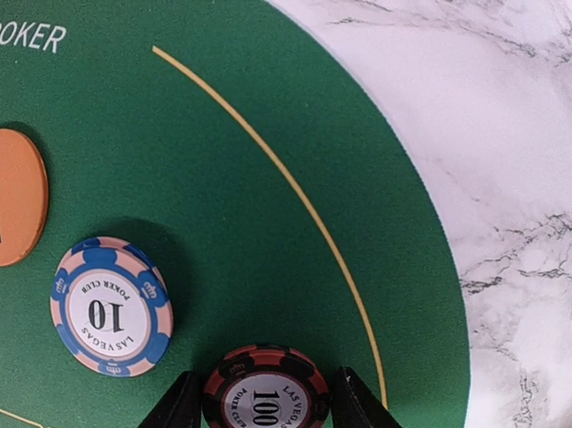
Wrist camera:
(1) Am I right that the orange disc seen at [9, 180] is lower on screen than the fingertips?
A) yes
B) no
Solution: B
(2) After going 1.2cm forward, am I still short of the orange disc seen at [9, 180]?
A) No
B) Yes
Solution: B
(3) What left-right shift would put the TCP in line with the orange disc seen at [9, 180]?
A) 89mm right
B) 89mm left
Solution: B
